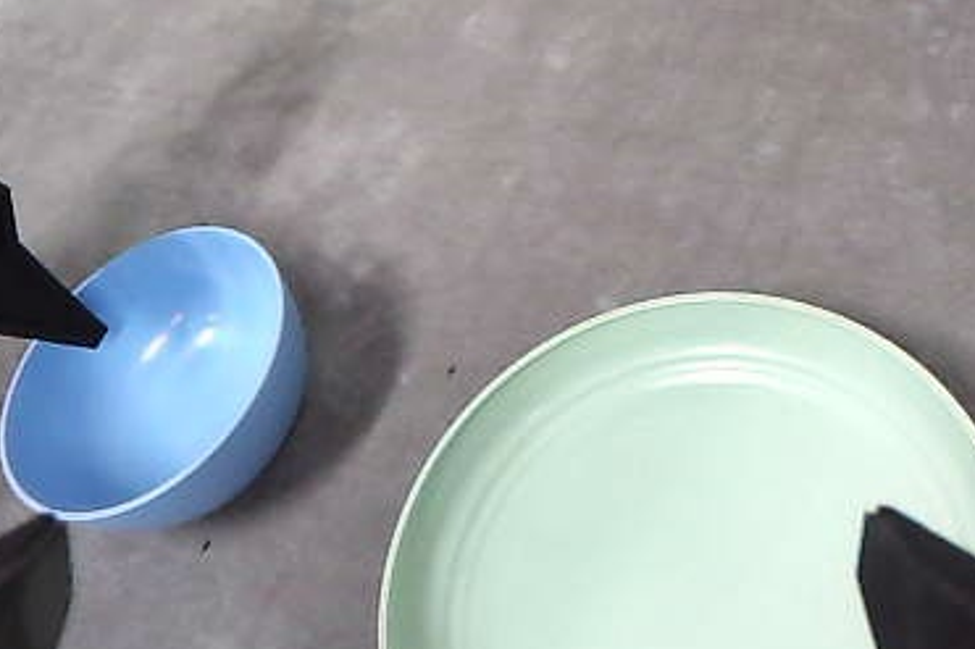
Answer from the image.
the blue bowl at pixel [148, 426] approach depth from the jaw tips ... 0.352 m
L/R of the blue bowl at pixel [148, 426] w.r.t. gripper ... Left
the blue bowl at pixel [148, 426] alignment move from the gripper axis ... Left: 0.138 m, down: 0.181 m
